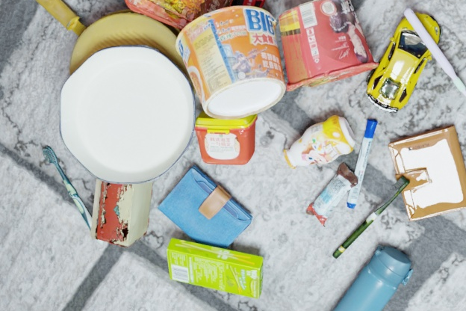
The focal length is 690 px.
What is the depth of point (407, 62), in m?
1.002
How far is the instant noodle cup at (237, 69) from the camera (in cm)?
98.7
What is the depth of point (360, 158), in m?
1.067
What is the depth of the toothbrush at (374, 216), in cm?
107.9
